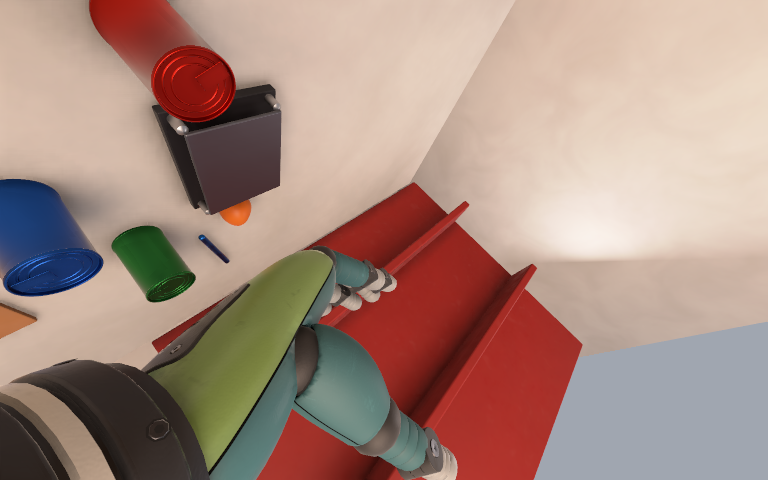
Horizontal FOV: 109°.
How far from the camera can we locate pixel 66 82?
236mm

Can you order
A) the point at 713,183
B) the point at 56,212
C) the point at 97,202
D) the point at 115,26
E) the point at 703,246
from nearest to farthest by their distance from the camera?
the point at 115,26 → the point at 56,212 → the point at 97,202 → the point at 713,183 → the point at 703,246

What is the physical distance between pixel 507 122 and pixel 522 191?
1.774ft

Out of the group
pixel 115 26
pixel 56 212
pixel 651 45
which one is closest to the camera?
pixel 115 26

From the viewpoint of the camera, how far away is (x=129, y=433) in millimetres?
48

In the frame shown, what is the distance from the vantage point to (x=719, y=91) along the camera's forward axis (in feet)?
4.34

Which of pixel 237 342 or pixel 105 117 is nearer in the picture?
pixel 237 342

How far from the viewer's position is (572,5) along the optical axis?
4.951 ft

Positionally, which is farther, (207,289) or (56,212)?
(207,289)

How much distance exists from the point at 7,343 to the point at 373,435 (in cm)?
59.4

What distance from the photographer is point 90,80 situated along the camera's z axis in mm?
245

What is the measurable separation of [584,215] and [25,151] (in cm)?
246.7

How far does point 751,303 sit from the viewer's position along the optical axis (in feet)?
5.30

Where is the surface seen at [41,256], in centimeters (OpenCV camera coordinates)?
(-28.7, 1.4, 23.2)

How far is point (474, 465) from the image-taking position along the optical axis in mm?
748

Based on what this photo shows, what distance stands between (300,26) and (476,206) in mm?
2401

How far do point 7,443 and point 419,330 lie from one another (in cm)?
91.2

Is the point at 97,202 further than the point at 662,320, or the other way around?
the point at 662,320

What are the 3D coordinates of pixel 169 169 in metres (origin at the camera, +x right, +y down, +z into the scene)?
(-0.280, -0.092, 0.362)

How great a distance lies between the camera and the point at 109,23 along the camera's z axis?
207 millimetres

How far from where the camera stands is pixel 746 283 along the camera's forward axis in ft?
5.21

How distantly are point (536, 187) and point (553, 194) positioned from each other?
12.7 cm

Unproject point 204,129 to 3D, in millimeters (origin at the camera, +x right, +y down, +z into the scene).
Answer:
(-201, -124, 310)
